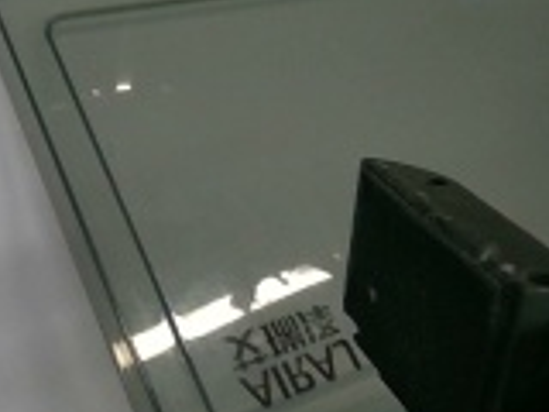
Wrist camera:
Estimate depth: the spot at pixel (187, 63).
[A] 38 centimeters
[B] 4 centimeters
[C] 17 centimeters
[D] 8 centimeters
C
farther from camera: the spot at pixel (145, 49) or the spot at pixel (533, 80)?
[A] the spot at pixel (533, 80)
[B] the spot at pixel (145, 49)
A
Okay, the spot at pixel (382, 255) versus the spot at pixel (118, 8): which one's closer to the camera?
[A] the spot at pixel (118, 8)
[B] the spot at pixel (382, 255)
B
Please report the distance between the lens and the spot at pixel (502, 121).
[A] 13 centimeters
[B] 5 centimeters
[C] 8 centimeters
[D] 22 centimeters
D
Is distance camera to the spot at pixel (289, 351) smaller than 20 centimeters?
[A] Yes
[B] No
A
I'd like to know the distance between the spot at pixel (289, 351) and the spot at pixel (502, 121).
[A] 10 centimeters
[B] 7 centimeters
A
